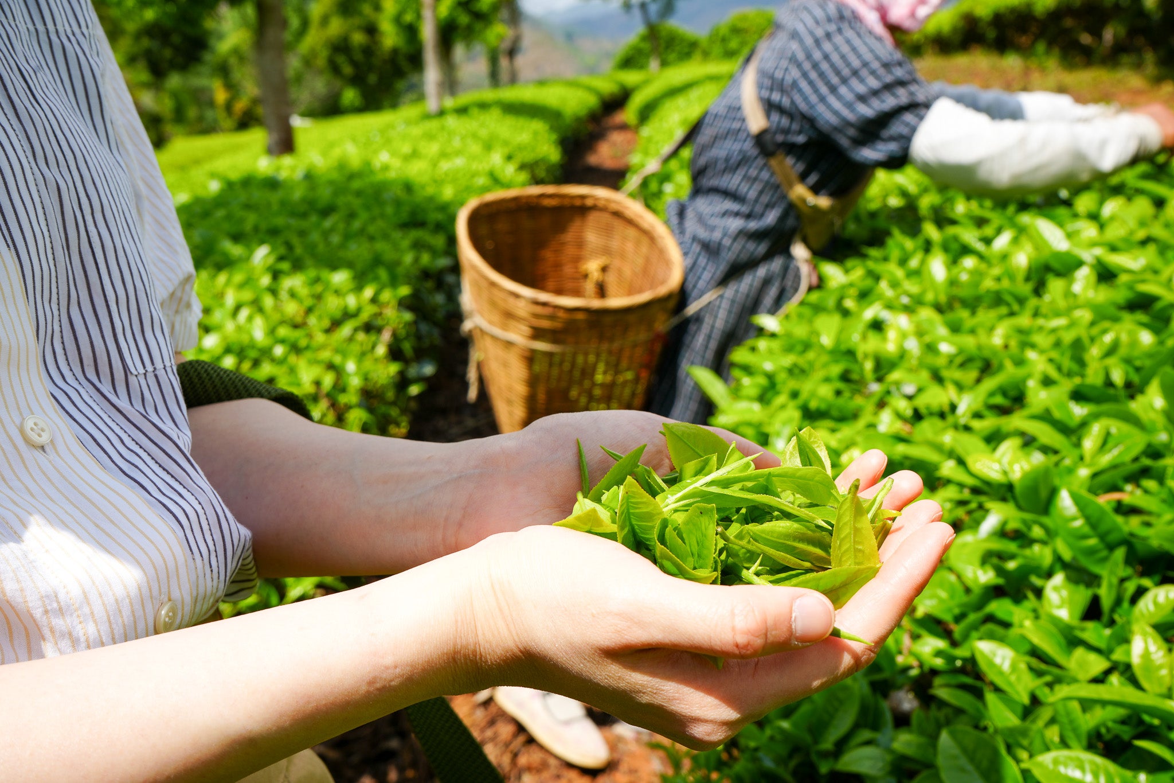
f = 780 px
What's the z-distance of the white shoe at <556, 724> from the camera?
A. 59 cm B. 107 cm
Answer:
B
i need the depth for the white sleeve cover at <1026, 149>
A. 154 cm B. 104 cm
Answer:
B
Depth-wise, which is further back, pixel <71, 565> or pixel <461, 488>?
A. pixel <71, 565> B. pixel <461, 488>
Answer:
B
